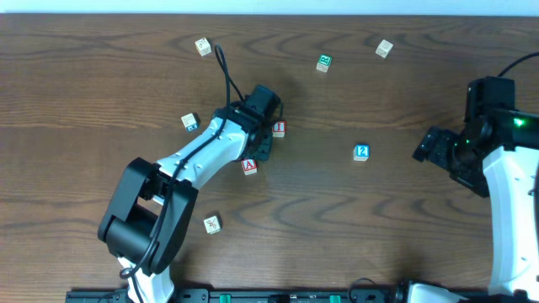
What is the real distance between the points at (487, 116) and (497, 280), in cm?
20.7
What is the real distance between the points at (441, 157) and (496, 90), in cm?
15.0
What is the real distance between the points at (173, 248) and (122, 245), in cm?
6.3
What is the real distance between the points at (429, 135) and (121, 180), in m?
0.522
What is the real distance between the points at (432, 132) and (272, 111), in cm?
29.4
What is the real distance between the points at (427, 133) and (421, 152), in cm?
3.6
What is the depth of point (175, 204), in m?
0.459
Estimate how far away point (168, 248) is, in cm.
47.9
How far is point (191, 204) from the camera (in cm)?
47.5
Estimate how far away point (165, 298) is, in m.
0.664
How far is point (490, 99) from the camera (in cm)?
54.8
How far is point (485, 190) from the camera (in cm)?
65.8
